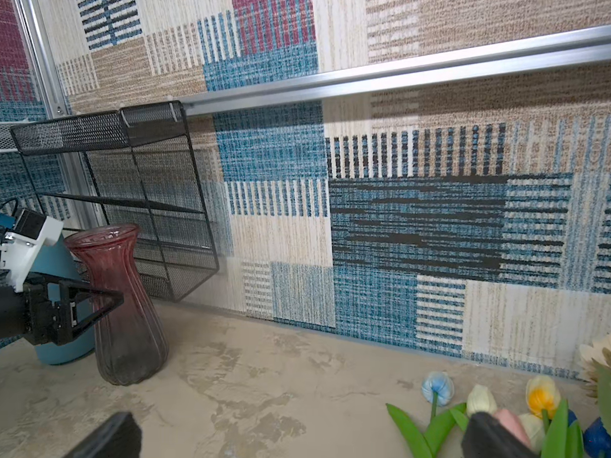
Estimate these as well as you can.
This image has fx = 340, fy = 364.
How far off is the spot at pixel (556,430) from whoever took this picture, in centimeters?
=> 31.1 cm.
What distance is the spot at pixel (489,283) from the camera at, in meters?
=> 0.490 m.
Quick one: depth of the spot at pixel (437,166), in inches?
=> 18.9 in.
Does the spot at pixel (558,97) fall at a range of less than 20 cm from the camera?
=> No.
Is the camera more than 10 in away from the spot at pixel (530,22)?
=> Yes.
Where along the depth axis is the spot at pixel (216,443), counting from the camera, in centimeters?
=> 39.7 cm.
